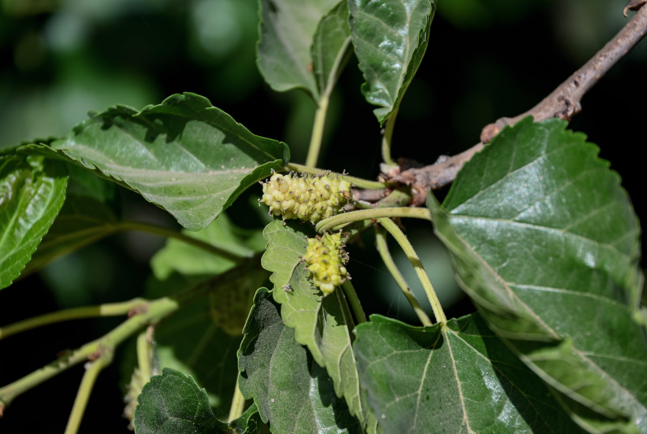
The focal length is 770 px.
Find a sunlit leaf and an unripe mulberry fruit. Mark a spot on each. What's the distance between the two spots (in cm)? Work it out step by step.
Sunlit leaf: at (173, 154), depth: about 17.5 cm
Unripe mulberry fruit: at (305, 196), depth: about 15.8 cm
Offset in the image plane: about 3.2 cm
Depth offset = 17.5 - 15.8 = 1.7 cm
Straight-line distance = sqrt(offset in the image plane^2 + depth offset^2) = sqrt(3.2^2 + 1.7^2) = 3.6 cm
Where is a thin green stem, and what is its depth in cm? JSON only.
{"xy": [180, 237], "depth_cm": 20.2}
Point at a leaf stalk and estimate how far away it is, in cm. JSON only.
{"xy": [371, 214], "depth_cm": 15.8}
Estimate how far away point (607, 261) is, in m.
0.136
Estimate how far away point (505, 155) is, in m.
0.147
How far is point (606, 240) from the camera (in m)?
0.136
